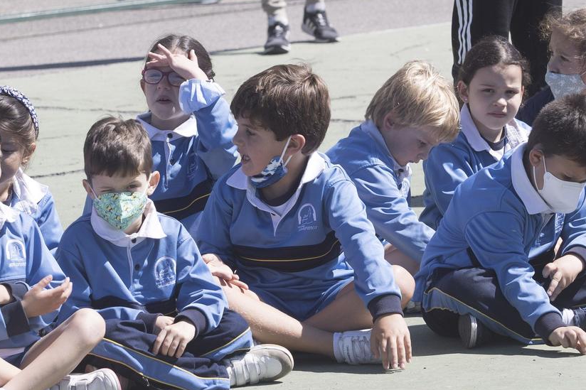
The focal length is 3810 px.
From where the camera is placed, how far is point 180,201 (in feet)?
38.3

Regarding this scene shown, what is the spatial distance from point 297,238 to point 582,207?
82cm

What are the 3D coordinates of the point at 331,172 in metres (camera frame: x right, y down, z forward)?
(0.11, -0.06, 10.57)

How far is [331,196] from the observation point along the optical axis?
412 inches

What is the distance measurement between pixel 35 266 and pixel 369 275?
3.13ft

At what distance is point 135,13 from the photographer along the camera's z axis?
24349 millimetres

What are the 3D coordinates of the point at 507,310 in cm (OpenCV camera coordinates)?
(58, 31, 1037)

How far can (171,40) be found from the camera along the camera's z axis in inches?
457

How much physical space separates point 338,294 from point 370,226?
0.90 ft

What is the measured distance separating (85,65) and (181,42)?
8934mm

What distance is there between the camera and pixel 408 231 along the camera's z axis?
1144 cm

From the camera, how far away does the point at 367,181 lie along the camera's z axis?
11.4 m

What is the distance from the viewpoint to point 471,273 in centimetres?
1048

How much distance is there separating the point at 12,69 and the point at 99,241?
10446 millimetres

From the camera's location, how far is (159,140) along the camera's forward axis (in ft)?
38.2

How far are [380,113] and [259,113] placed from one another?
1.20m

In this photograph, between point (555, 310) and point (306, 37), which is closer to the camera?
point (555, 310)

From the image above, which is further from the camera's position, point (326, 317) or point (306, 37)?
point (306, 37)

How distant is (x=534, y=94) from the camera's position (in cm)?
1346

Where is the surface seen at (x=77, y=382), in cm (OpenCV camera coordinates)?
(-54, 47, 955)

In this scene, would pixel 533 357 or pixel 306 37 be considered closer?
pixel 533 357
